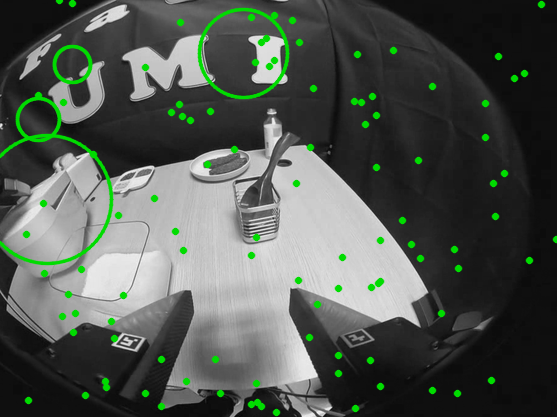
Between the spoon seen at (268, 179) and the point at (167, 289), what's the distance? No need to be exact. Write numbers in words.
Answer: twenty-eight centimetres
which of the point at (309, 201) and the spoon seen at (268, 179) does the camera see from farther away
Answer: the point at (309, 201)
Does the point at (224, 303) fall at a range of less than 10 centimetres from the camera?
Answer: no
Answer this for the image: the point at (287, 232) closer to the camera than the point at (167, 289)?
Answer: no
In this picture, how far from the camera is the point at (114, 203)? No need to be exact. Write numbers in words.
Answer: forty-seven centimetres
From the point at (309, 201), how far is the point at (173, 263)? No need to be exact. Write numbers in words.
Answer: thirty-four centimetres
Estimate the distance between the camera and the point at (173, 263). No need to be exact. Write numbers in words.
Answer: thirty-one centimetres
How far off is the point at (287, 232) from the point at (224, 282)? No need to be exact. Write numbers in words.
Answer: sixteen centimetres
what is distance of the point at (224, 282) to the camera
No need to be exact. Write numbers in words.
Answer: twenty-nine centimetres
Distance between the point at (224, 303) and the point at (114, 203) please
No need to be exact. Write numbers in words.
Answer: fifty-three centimetres
